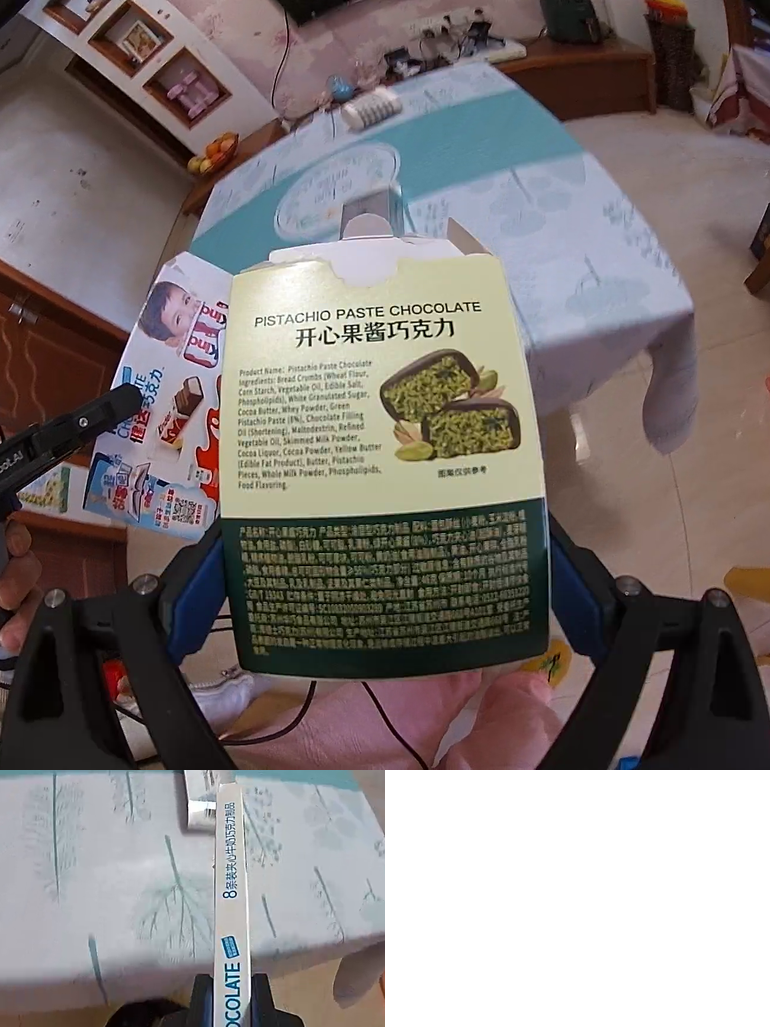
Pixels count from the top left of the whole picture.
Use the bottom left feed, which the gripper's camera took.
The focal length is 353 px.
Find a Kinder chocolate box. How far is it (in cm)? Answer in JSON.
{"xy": [232, 967], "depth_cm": 11.6}
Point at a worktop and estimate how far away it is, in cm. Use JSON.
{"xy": [9, 853], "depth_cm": 27.5}
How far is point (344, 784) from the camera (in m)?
0.49
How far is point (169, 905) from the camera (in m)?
0.31
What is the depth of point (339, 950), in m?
0.39
